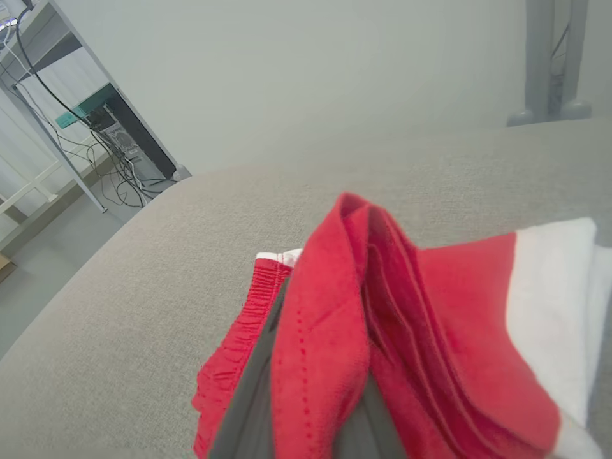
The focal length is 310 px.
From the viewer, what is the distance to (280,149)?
77.4cm

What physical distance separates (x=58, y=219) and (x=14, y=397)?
1678 mm

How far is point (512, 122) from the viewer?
0.500 meters

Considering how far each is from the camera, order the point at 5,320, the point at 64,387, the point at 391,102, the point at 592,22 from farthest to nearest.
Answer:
the point at 5,320
the point at 391,102
the point at 592,22
the point at 64,387

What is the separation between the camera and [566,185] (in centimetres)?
23.2

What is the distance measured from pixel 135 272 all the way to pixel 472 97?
0.569 meters

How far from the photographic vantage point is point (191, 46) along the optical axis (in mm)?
652

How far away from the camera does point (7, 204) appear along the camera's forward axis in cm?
149.9

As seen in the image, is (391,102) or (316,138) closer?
(391,102)

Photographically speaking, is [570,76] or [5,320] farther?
[5,320]

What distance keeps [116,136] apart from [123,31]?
0.653 m

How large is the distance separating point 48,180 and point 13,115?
35.3 cm

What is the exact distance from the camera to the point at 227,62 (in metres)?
0.653

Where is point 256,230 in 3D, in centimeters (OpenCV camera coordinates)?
(-5.4, 0.1, 33.7)

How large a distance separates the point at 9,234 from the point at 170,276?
1.800 metres

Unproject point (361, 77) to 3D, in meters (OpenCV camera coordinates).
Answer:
(0.102, -0.279, 0.570)

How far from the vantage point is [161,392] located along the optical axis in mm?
245

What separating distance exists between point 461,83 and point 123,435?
0.614 metres

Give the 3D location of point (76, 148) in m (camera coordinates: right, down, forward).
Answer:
(-1.159, -0.407, 1.528)

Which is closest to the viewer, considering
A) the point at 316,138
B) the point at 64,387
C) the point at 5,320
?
the point at 64,387

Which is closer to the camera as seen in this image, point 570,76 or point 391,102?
point 570,76

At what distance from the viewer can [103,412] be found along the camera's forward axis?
0.846ft

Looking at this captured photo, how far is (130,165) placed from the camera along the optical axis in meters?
1.306
